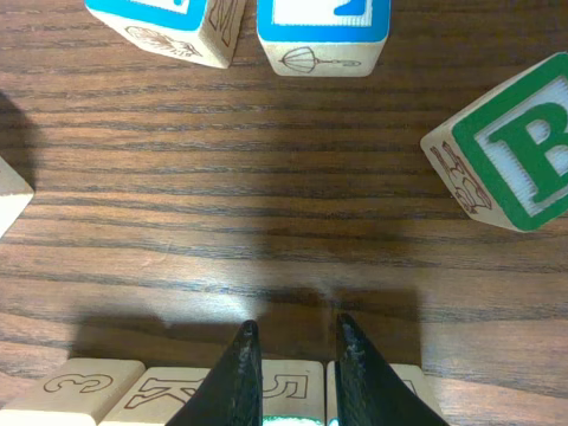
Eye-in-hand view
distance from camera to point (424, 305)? Point (424, 305) appears at a camera distance of 12.0 centimeters.
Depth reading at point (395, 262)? Point (395, 262) is at a depth of 11.9 centimeters.
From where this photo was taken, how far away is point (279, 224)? The camera sees point (279, 224) at a depth of 12.2 centimeters.
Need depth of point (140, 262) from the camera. Point (140, 262) has a depth from the camera of 12.8 centimeters.
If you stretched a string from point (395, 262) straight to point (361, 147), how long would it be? The distance separating point (395, 262) and point (361, 147) is roughly 3.7 centimeters.
